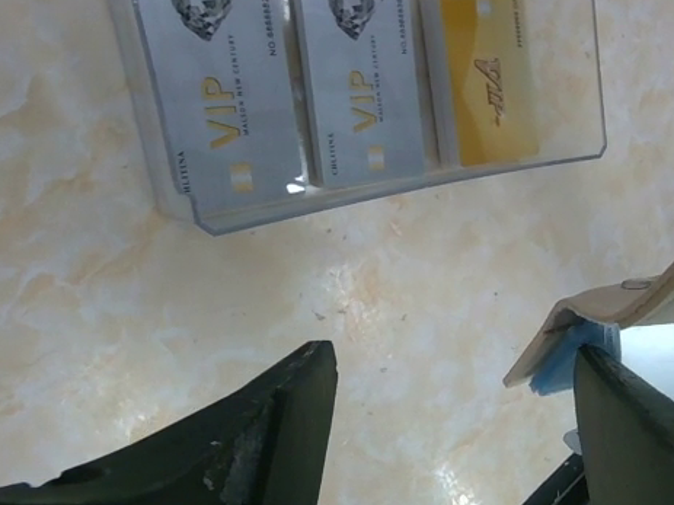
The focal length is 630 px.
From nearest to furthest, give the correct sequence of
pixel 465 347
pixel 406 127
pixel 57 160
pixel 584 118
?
pixel 57 160, pixel 406 127, pixel 465 347, pixel 584 118

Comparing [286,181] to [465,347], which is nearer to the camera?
[286,181]

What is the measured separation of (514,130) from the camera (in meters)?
0.320

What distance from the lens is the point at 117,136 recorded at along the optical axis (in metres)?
0.261

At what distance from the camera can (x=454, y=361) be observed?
339 mm

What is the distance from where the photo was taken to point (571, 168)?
36.6 cm

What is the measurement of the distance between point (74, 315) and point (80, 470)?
0.190 m

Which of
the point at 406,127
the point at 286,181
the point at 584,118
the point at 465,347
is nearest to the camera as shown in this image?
the point at 286,181

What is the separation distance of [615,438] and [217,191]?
195 millimetres

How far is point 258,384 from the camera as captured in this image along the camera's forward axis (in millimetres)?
119

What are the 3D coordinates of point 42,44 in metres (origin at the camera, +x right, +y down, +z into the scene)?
(-0.103, -0.074, 0.249)

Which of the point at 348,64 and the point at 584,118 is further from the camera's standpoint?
the point at 584,118

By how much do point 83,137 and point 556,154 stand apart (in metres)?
0.247

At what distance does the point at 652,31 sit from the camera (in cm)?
39.0

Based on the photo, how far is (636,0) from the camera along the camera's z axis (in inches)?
15.02

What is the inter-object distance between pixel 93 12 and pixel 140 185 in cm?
6.5

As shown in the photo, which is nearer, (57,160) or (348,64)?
(57,160)

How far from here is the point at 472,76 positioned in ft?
1.004

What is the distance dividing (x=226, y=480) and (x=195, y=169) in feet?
0.621

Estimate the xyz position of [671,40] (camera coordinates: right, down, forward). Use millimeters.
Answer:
(226, -145, 399)

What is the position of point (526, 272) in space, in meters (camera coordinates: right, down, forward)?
(0.111, 0.012, 0.356)

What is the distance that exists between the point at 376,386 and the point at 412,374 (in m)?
0.022

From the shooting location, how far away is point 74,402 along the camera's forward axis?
261 mm
